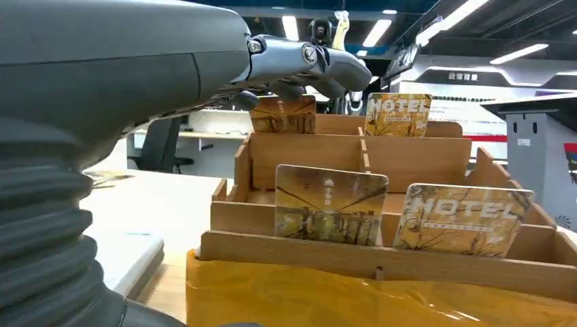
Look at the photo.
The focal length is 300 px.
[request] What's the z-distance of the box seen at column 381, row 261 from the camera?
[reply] 5.6 inches
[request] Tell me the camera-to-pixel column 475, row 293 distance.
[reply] 5.5 inches
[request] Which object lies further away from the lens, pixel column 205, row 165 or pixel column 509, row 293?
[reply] Pixel column 205, row 165
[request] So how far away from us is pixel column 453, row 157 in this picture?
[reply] 9.4 inches
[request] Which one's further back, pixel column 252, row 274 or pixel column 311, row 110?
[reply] Pixel column 311, row 110
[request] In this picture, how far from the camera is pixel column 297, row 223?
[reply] 5.9 inches
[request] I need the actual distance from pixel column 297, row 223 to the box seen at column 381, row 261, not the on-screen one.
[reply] 1.8 inches
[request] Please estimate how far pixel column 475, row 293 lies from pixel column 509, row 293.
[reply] 0.6 inches
